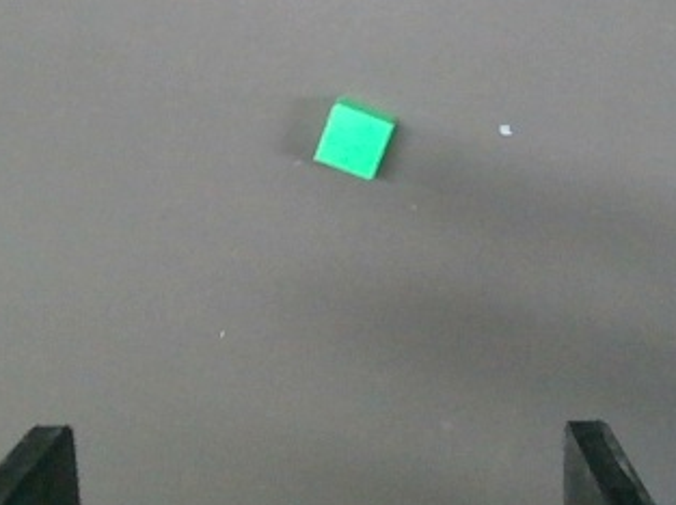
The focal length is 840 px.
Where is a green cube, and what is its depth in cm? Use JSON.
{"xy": [357, 132], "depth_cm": 49.5}
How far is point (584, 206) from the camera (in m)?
0.518
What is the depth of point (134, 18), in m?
0.508
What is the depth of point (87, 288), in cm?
54.1
